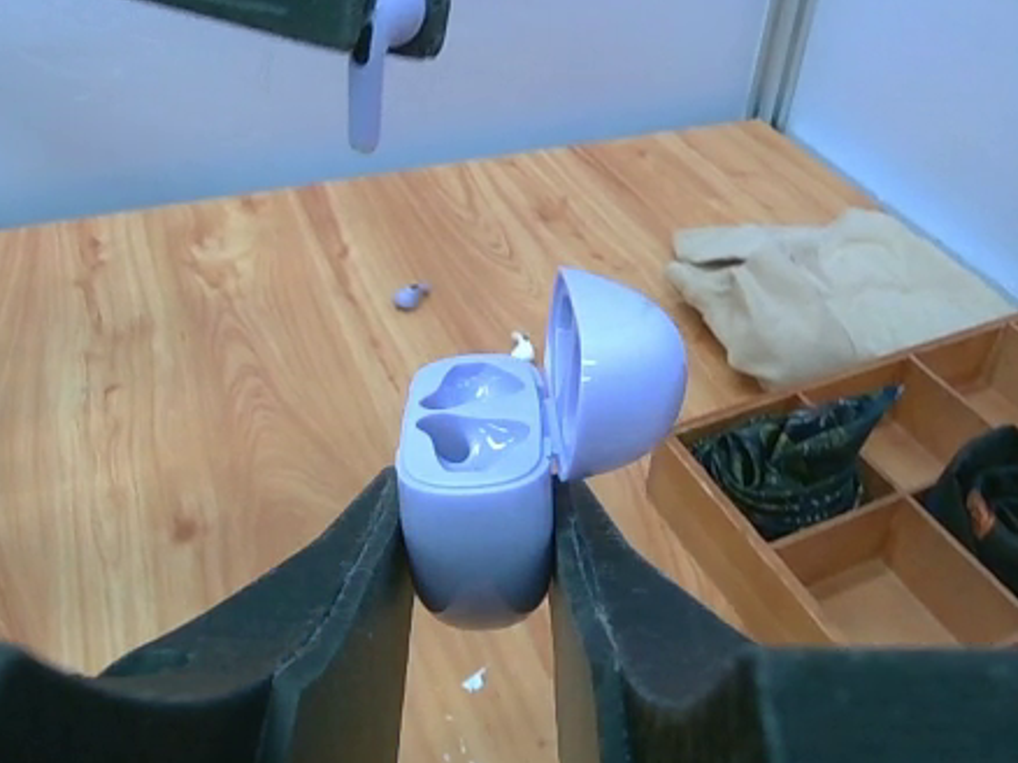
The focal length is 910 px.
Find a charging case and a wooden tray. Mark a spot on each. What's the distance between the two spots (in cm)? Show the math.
Charging case: at (491, 426), depth ≈ 12.5 cm
Wooden tray: at (872, 578), depth ≈ 45.9 cm
Offset in the image plane ≈ 20.6 cm
Depth offset = 45.9 - 12.5 = 33.4 cm
Straight-line distance = sqrt(offset in the image plane^2 + depth offset^2) = sqrt(20.6^2 + 33.4^2) = 39.2 cm
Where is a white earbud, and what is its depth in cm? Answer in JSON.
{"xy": [398, 15], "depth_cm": 15.3}
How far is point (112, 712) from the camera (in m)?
0.04
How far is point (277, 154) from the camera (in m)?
0.76
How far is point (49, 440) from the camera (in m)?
0.51
